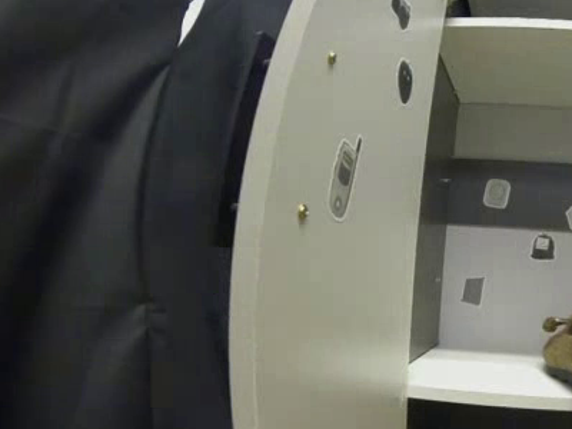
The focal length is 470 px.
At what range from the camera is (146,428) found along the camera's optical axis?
0.92 meters

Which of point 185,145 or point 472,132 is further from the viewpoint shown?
point 185,145

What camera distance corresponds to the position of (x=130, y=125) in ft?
3.36

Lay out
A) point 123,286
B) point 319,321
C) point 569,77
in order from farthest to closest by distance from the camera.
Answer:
point 123,286, point 569,77, point 319,321

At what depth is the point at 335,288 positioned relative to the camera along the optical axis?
0.894 feet

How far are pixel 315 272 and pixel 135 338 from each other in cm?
82.1

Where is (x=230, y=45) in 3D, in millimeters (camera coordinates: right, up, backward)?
(-180, 477, -1106)

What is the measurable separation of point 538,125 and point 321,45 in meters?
0.54

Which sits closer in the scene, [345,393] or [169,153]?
[345,393]

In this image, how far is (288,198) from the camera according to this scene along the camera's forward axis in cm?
22.6

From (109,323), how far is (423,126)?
0.80 m

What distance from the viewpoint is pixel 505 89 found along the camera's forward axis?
62.8 centimetres

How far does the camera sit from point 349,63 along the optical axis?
27.4 cm

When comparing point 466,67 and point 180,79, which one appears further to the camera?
point 180,79

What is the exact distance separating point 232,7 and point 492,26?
34.26 inches

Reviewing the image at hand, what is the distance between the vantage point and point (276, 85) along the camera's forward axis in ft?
0.72

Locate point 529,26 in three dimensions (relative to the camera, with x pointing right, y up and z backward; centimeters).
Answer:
(25.7, 26.5, -44.7)

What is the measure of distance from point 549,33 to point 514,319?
47.8 cm

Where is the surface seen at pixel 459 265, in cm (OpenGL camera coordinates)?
(26.8, -8.9, -66.7)

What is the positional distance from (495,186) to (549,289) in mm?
204

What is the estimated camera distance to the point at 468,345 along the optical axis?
64.5cm

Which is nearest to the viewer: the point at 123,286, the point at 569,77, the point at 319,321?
the point at 319,321

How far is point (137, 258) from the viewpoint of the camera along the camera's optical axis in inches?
38.84
